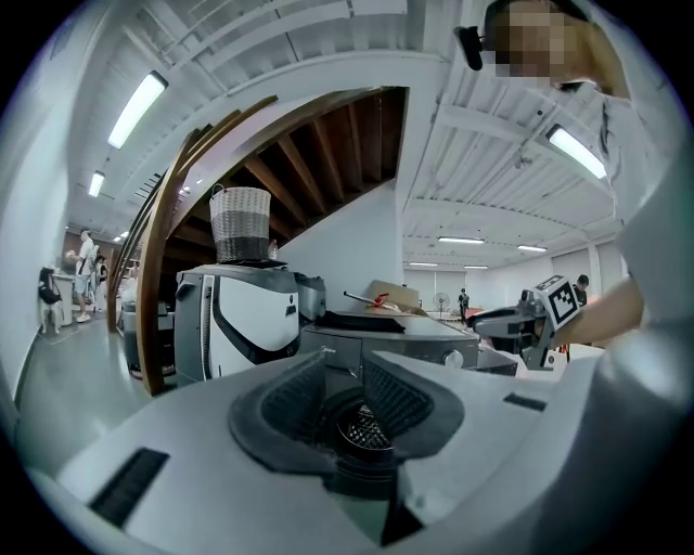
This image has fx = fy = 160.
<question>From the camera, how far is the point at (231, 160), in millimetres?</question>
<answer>830</answer>
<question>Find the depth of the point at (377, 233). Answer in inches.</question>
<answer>79.9</answer>
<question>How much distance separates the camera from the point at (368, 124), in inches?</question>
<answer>43.6</answer>
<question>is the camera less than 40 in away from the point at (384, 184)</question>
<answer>No</answer>
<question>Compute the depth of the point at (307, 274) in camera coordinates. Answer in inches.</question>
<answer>80.7</answer>
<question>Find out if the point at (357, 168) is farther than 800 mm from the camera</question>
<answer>Yes</answer>
